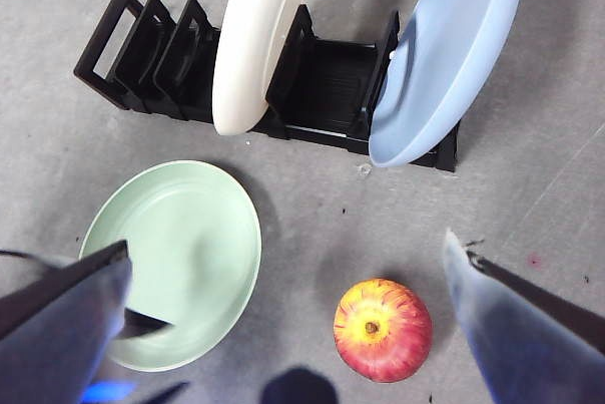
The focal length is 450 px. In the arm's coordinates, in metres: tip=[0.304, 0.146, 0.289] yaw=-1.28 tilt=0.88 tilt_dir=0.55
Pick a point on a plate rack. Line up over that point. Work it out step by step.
Plate rack: pixel (325, 86)
Spot straight below the gripper: (376, 338)
Gap right in the image ≈ -0.039 m
Gap up in the image ≈ 0.250 m
Image right, in the arm's axes = (cos(yaw), sin(yaw)) = (cos(-1.28), sin(-1.28)) = (0.287, -0.958)
Image up, in the arm's axes = (-sin(yaw), cos(yaw)) = (0.958, 0.287)
Move = gap right × image right + gap up × image up = -0.039 × (0.287, -0.958) + 0.250 × (0.958, 0.287) = (0.228, 0.109) m
Target = tip + move = (0.304, 0.146) + (0.228, 0.109) = (0.532, 0.255) m
Length of the move = √(0.228² + 0.109²) = 0.253 m
Lined up to begin with (within 0.02 m)? 0.253 ≥ 0.02, so no
